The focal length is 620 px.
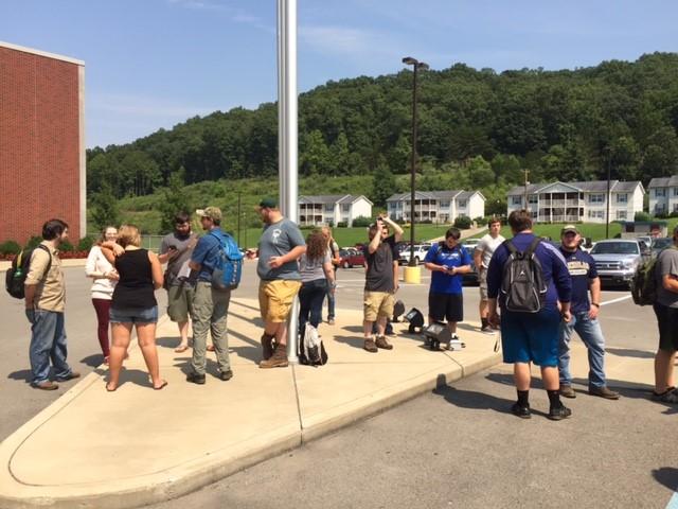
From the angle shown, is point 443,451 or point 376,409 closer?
point 443,451

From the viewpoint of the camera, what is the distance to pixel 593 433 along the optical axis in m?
5.15

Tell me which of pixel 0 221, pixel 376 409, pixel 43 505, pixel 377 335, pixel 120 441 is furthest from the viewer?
pixel 0 221

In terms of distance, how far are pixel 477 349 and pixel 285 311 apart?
2.97 metres

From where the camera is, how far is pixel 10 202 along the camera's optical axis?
36656 millimetres

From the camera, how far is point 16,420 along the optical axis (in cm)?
558

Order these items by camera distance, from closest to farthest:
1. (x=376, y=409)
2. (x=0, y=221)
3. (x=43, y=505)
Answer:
1. (x=43, y=505)
2. (x=376, y=409)
3. (x=0, y=221)

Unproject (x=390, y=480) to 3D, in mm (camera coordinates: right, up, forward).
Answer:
(350, -1540, 4188)

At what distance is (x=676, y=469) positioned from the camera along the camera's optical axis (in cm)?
436

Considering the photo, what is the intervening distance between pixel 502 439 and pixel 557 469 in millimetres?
668

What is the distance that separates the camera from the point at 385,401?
580cm

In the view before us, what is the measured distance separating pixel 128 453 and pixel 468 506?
2.40m

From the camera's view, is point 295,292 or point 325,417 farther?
point 295,292

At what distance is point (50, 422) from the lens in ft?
16.8

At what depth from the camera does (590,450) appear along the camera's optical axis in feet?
15.6

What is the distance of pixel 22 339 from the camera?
10195mm

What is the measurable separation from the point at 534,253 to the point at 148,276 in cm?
366

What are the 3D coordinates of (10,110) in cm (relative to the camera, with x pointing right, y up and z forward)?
(-1950, 851, 3647)

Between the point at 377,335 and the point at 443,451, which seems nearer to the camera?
the point at 443,451

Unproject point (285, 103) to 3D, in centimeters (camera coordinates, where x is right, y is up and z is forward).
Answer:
(-64, 180, 733)

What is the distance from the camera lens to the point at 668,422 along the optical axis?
5.45 meters

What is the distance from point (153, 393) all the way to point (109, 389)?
1.52 feet

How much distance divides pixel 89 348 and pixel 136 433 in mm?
5137
